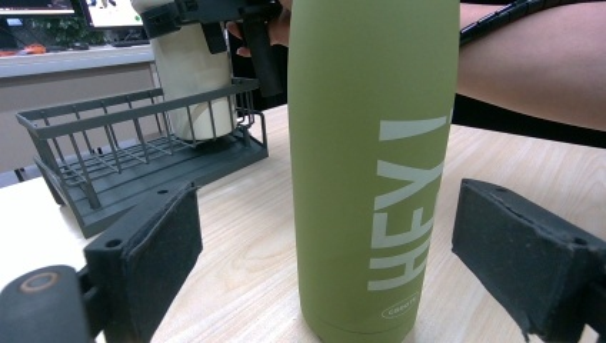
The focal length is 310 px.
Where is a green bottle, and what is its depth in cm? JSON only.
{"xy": [375, 47], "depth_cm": 9.7}
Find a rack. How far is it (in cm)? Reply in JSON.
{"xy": [110, 179], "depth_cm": 32.1}
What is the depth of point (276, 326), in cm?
18.4
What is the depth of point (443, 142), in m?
0.12
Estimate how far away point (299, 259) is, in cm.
16.0
